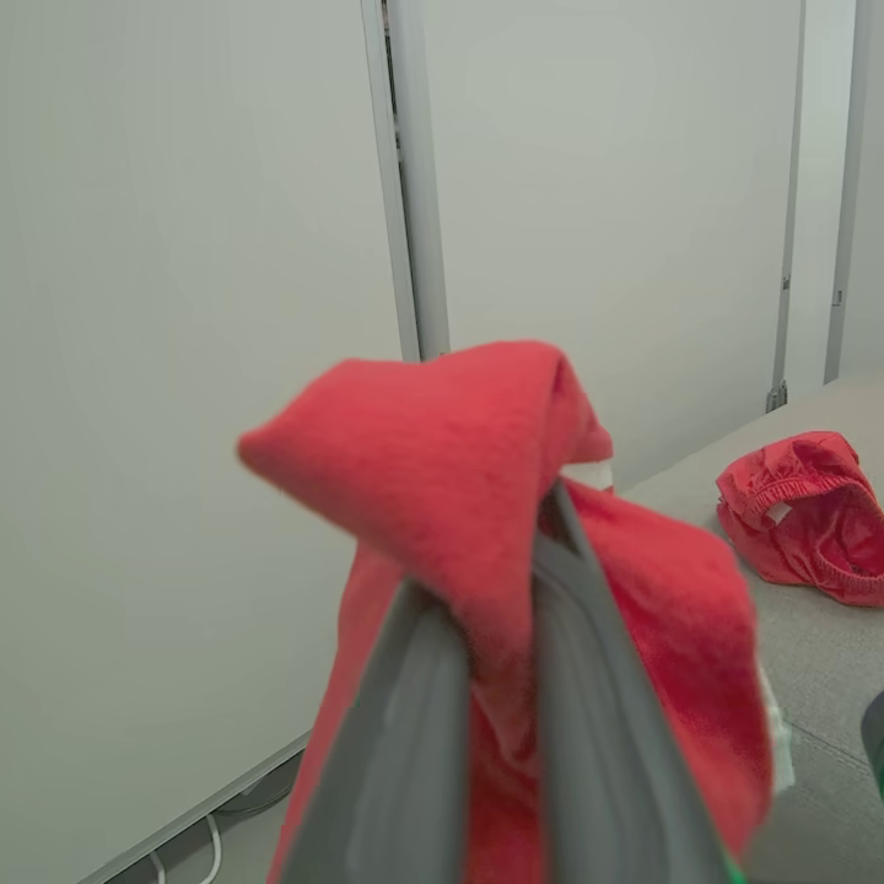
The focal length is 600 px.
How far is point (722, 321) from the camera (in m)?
1.30
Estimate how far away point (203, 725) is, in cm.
64.2
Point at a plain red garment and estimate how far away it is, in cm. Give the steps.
Pixel: (803, 519)
Edge pixels: (767, 446), (846, 603)
Size in the image = √((846 − 767)² + (603 − 446)²) = 176 px
True size ≈ 13.1 cm
Depth = focal length × true size / size in the image = 600 × 13.1 / 176 = 44.7 cm
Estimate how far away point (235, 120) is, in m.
0.55
